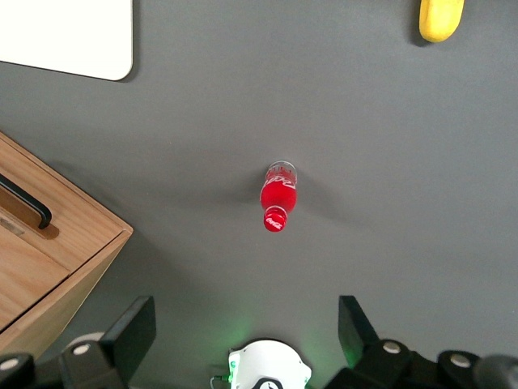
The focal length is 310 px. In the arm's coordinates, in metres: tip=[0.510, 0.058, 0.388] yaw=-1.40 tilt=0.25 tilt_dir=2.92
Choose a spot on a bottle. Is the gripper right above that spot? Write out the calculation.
Bottle: pixel (278, 192)
Going straight down, the gripper lands at: (280, 144)
Error right in the picture: about 0.003 m
Error up in the picture: about -0.036 m
Picture right, in the arm's axes = (cos(yaw), sin(yaw)) = (cos(-1.40), sin(-1.40)) = (0.170, -0.985)
Picture up, in the arm's axes = (-sin(yaw), cos(yaw)) = (0.985, 0.170)
Move = error right * picture right + error up * picture up = 0.003 * (0.170, -0.985) + (-0.036) * (0.985, 0.170) = (-0.035, -0.009) m
Target = tip + move = (0.510, 0.058) + (-0.035, -0.009) = (0.475, 0.049) m
Distance to move = sqrt((-0.035)^2 + (-0.009)^2) = 0.036 m
Lined up (within 0.02 m)? 0.036 >= 0.02, so no
